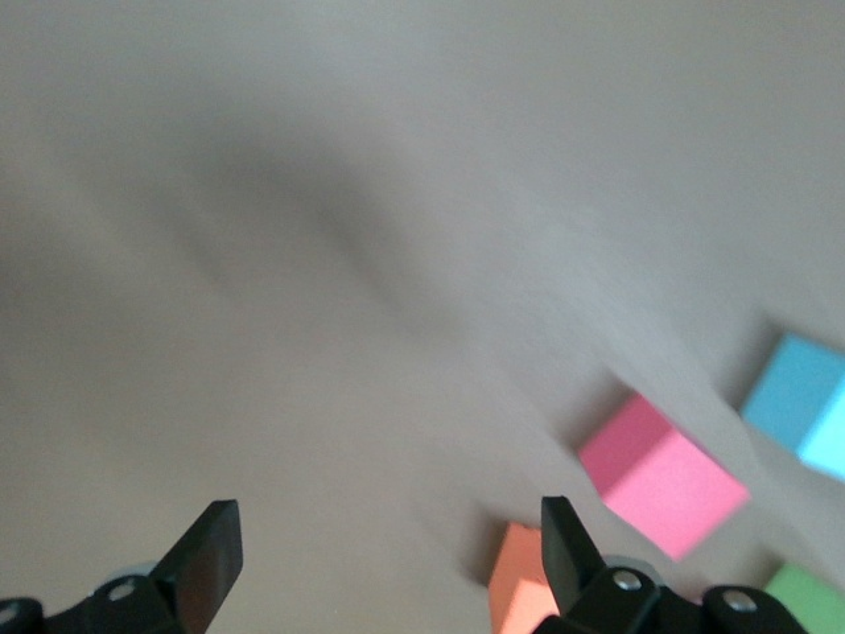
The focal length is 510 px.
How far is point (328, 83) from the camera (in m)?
0.313
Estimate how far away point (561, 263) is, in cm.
32.6
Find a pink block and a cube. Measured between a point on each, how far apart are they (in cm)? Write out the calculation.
Pink block: at (650, 472), depth ≈ 29.2 cm
Cube: at (796, 402), depth ≈ 29.8 cm
Difference in the image plane ≈ 9.8 cm
Depth difference = 29.8 - 29.2 = 0.6 cm
Distance = sqrt(difference in the image plane^2 + depth difference^2) = sqrt(9.8^2 + 0.6^2) = 9.8 cm
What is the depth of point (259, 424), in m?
0.358
